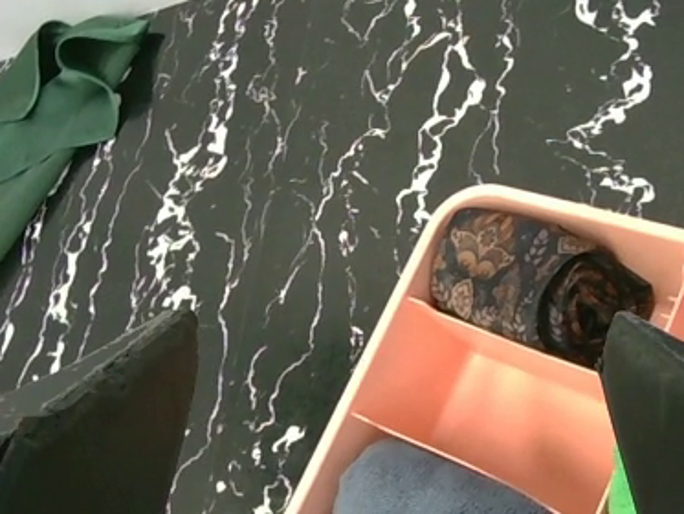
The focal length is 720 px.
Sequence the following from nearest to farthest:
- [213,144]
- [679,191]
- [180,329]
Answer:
[180,329], [679,191], [213,144]

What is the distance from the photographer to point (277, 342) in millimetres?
470

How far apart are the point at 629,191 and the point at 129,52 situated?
50.3 cm

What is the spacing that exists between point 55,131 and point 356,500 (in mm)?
543

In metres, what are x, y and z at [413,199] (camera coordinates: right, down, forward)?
(0.047, -0.038, 0.464)

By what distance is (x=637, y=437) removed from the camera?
123 millimetres

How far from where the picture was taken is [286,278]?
0.489 meters

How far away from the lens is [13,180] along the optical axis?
71.1 cm

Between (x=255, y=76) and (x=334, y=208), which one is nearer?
(x=334, y=208)

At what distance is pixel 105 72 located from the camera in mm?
693

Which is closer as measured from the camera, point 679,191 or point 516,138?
point 679,191

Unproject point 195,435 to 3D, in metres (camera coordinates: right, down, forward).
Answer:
(-0.093, 0.114, 0.472)

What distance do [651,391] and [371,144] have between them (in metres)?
0.401

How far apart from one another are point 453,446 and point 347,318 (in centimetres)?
11.0

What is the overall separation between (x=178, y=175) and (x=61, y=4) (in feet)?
0.928

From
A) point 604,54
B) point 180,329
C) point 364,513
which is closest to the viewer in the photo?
point 180,329

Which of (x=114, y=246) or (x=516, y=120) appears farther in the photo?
(x=114, y=246)

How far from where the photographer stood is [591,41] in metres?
0.444

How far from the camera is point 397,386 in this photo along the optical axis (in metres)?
0.347

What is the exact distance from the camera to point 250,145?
0.564 metres

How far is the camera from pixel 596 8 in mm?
453

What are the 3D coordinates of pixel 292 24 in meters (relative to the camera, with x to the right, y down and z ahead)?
(-0.042, -0.196, 0.605)

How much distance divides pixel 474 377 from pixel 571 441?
63mm
